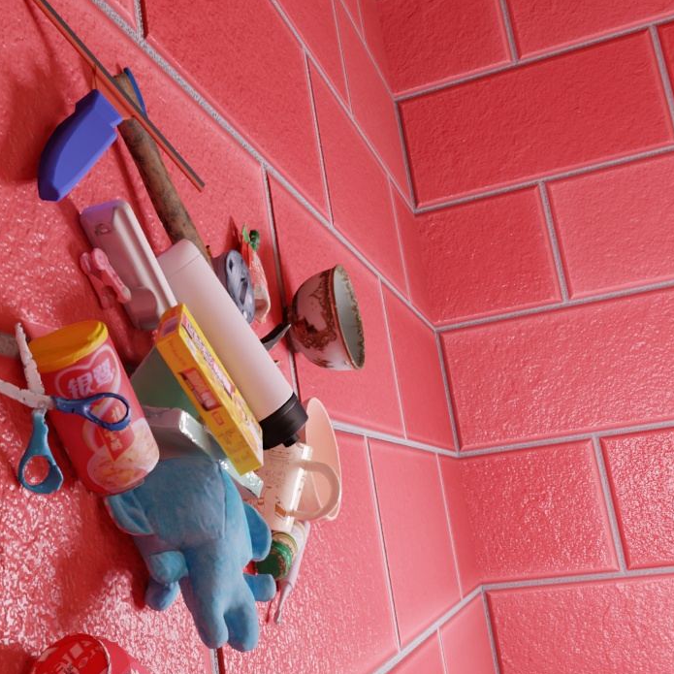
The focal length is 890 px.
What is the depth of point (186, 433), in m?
0.811
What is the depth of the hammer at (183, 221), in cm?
92.6
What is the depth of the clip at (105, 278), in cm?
78.6
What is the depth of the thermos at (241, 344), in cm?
89.8
